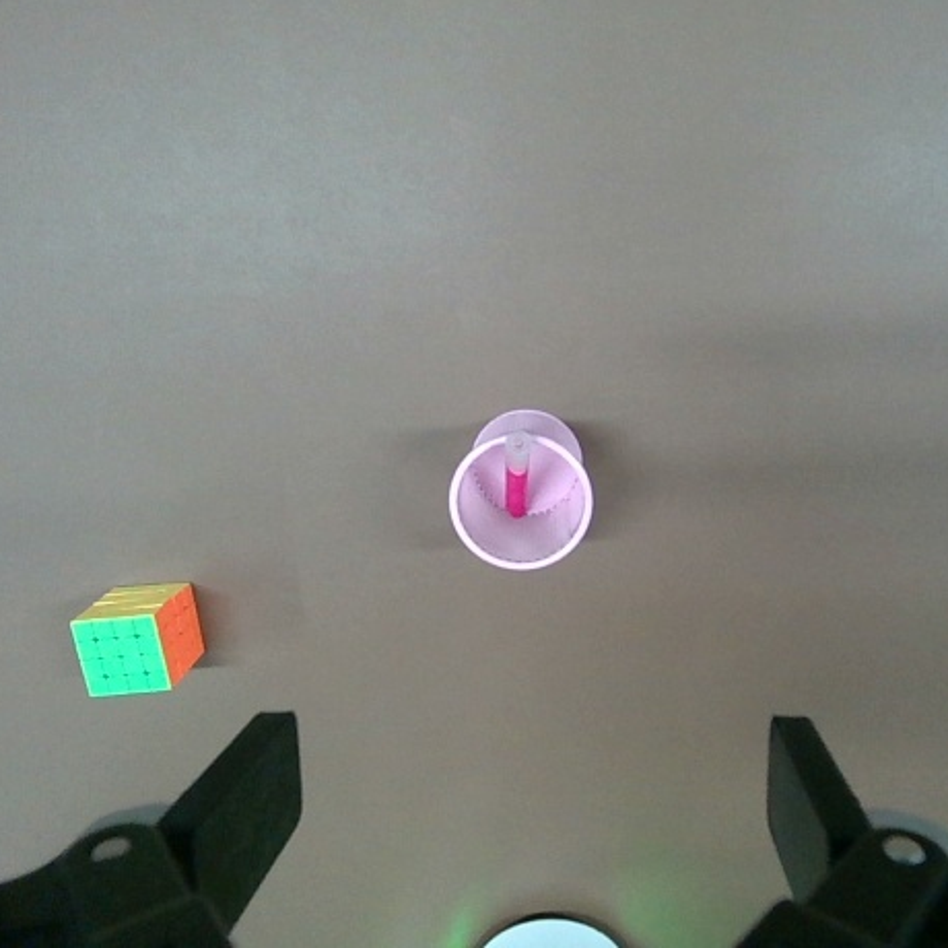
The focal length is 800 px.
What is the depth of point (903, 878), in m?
0.099
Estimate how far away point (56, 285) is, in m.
0.557
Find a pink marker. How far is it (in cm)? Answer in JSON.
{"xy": [518, 444], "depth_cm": 49.6}
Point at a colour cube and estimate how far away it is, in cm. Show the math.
Location: (137, 639)
Edges: (128, 588), (148, 691)
Size in pixels = √((148 − 128)² + (691 − 588)²) = 105 px
Real size ≈ 8.1 cm
Distance from the camera = focal length × real size ÷ size in pixels = 800 × 8.1 ÷ 105 = 61.7 cm
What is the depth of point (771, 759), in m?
0.160
